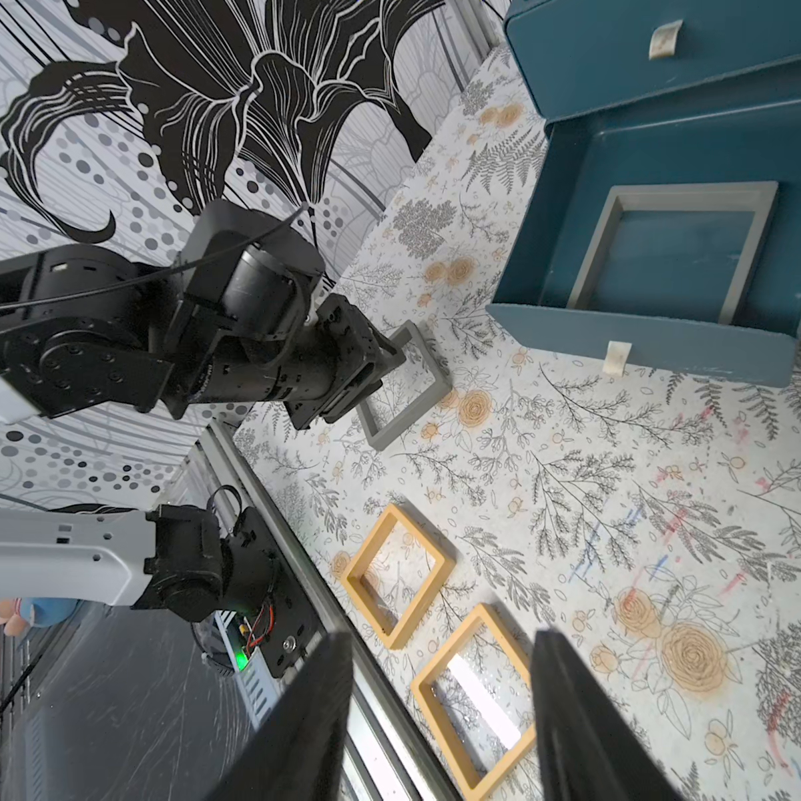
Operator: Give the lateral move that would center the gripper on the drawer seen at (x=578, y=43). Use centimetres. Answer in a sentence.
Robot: The off-center distance of the drawer seen at (x=578, y=43) from the gripper centerline is 8.3 centimetres right.
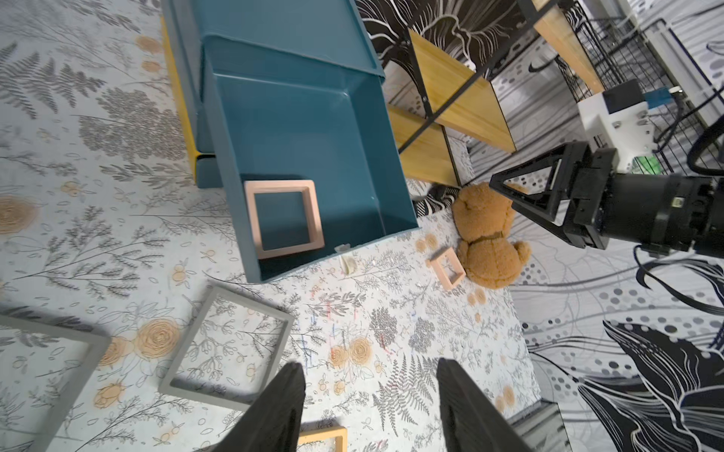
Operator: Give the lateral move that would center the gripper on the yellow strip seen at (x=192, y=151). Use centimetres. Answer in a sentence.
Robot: The off-center distance of the yellow strip seen at (x=192, y=151) from the gripper centerline is 21.5 centimetres left.
